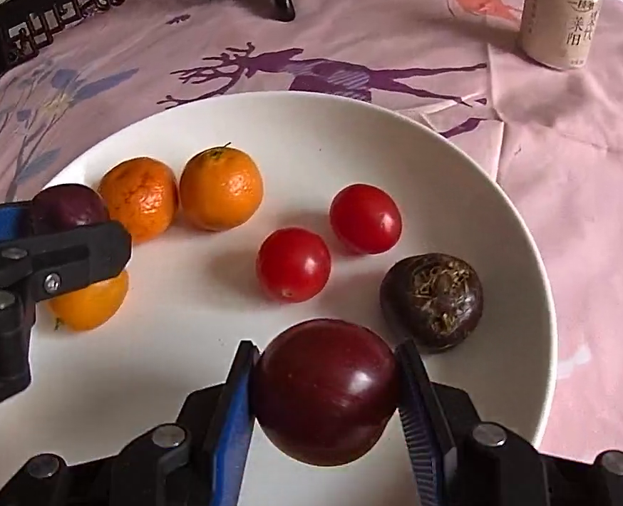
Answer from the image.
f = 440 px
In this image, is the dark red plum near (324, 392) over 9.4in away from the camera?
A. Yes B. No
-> B. No
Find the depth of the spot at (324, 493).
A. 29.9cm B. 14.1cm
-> B. 14.1cm
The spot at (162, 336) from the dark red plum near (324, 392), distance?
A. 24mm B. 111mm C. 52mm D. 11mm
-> B. 111mm
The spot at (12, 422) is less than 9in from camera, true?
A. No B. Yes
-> B. Yes
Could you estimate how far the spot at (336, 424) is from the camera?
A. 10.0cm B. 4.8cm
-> A. 10.0cm
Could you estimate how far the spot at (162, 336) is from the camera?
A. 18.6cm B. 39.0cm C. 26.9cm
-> A. 18.6cm
